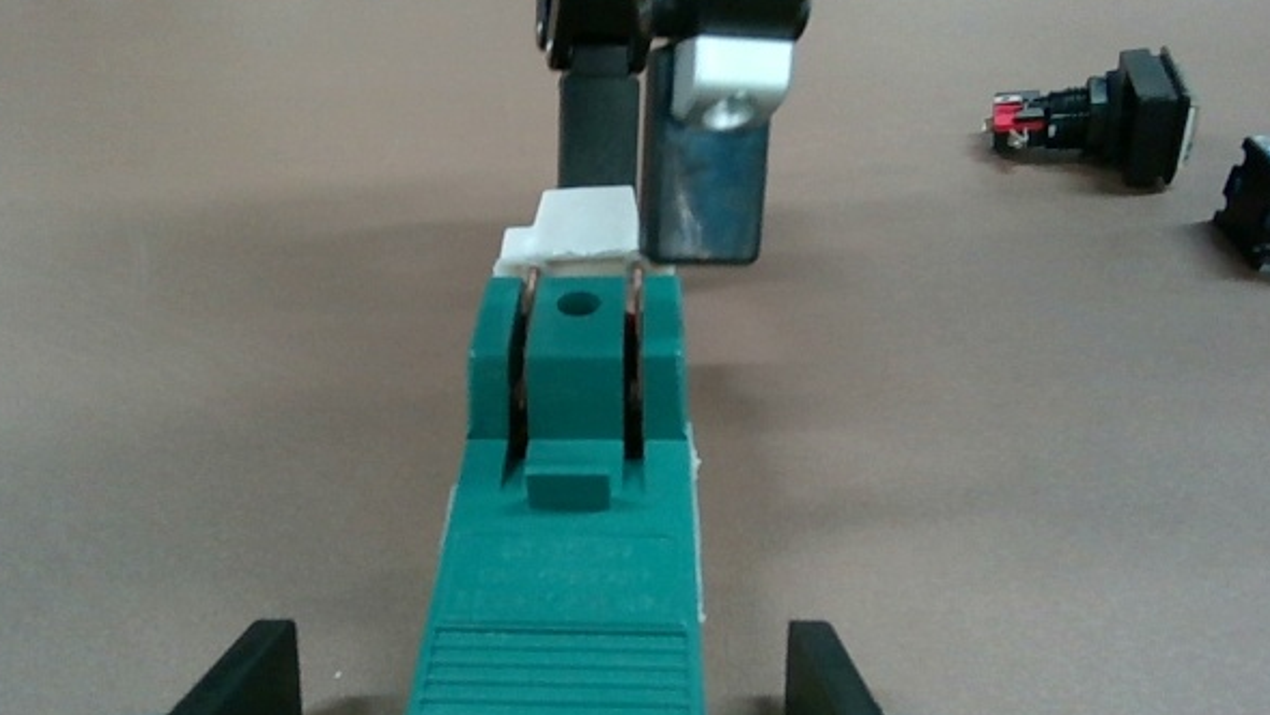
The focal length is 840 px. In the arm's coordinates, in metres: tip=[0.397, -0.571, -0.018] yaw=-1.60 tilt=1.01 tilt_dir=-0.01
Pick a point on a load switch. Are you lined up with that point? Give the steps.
Load switch: pixel (569, 565)
Where the gripper would land if it went straight down: (542, 671)
Error right in the image ≈ 0.007 m
Error up in the image ≈ -0.007 m, ignoring height (the point only appears above the landing spot because of the viewpoint)
Image right, in the arm's axes = (cos(yaw), sin(yaw)) = (cos(-1.60), sin(-1.60)) = (-0.029, -1.000)
Image up, in the arm's axes = (-sin(yaw), cos(yaw)) = (1.000, -0.029)
Move = error right × image right + error up × image up = 0.007 × (-0.029, -1.000) + (-0.007) × (1.000, -0.029) = (-0.007, -0.007) m
New position = tip + move = (0.397, -0.571) + (-0.007, -0.007) = (0.390, -0.578) m
Distance to move = √((-0.007)² + (-0.007)²) = 0.010 m
Lined up (within 0.02 m)? 0.010 < 0.02, so yes
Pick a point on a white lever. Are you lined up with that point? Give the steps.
White lever: pixel (584, 222)
Where the gripper would land if it went straight down: (542, 671)
Error right in the image ≈ 0.011 m
Error up in the image ≈ 0.074 m
Image right, in the arm's axes = (cos(yaw), sin(yaw)) = (cos(-1.60), sin(-1.60)) = (-0.029, -1.000)
Image up, in the arm's axes = (-sin(yaw), cos(yaw)) = (1.000, -0.029)
Move = error right × image right + error up × image up = 0.011 × (-0.029, -1.000) + 0.074 × (1.000, -0.029) = (0.074, -0.013) m
New position = tip + move = (0.397, -0.571) + (0.074, -0.013) = (0.471, -0.584) m
Distance to move = √(0.074² + (-0.013)²) = 0.075 m
Lined up (within 0.02 m)? 0.075 ≥ 0.02, so no
